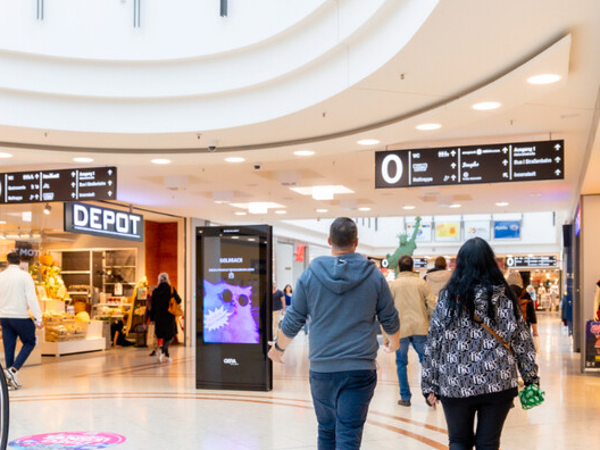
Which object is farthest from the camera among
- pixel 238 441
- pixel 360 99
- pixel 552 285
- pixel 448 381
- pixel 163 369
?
pixel 552 285

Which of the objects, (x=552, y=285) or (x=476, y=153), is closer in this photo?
(x=476, y=153)

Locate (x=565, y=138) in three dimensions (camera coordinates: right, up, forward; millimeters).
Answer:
(3327, 1093, 10400)

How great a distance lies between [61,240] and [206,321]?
7.70 meters

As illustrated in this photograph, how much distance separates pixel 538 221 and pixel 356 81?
89.9ft

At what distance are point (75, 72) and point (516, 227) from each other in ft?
86.7

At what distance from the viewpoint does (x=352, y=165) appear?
12.1m

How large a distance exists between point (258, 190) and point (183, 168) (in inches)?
124

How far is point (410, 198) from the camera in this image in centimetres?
1599

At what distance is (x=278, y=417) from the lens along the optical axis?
778 centimetres

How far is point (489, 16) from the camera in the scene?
17.8 ft

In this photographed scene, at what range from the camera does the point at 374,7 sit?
640cm

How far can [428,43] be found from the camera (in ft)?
19.6

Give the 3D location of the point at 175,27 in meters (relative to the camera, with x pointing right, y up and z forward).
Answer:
(-1.42, 2.24, 8.86)

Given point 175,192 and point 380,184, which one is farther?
point 175,192

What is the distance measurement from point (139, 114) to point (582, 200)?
8133 mm

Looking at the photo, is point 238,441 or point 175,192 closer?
point 238,441

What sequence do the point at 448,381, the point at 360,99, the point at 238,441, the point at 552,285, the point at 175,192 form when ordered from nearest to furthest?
the point at 448,381, the point at 238,441, the point at 360,99, the point at 175,192, the point at 552,285

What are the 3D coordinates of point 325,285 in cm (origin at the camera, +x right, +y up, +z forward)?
(14, -34, 436)

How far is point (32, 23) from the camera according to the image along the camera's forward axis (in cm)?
844

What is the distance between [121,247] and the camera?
17801mm

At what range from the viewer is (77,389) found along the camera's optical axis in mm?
9628

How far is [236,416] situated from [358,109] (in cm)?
336
